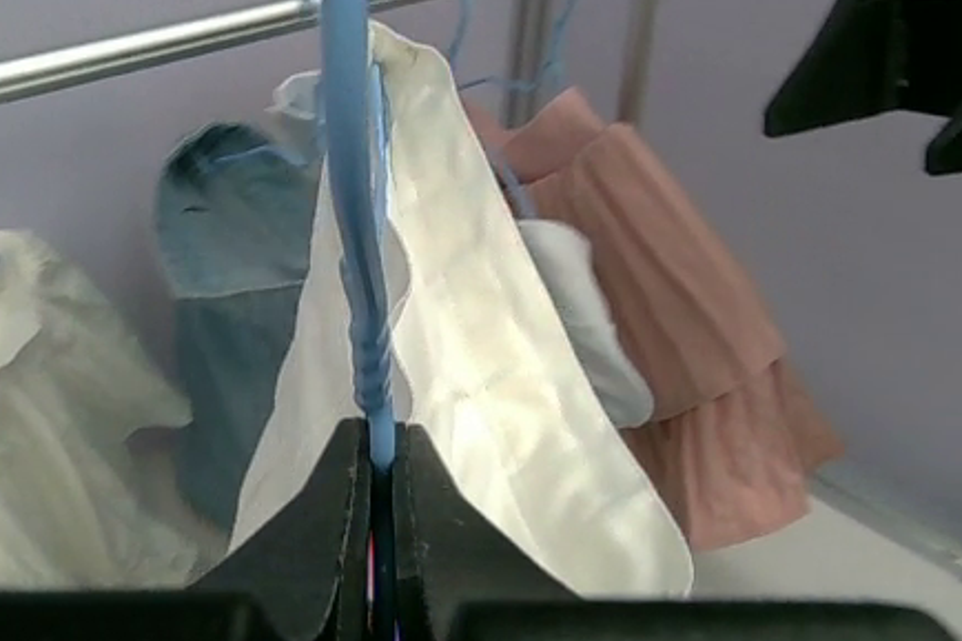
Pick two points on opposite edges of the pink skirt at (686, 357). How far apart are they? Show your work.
Actual size ≈ 31.6 cm
Edge pixels: (548, 106), (779, 526)
Size in pixels = √((779 − 548)² + (526 − 106)²) = 479 px
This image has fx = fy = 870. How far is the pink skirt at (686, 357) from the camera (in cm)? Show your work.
Depth = focal length × actual size / size in pixels = 870 × 31.6 / 479 = 57.4 cm
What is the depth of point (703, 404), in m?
0.57
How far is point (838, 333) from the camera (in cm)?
87.2
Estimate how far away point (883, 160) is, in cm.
77.2
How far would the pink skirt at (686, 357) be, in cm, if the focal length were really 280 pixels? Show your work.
Depth = focal length × actual size / size in pixels = 280 × 31.6 / 479 = 18.5 cm
